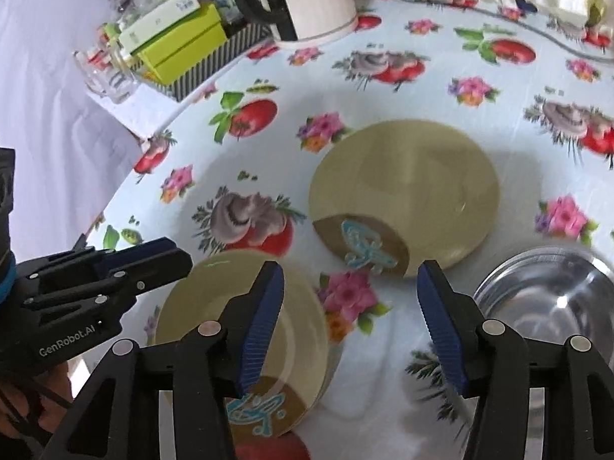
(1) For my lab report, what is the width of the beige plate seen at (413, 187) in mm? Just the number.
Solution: 148
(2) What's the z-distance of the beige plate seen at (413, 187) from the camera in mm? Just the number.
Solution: 248
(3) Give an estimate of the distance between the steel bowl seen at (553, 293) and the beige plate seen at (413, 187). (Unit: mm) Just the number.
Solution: 138
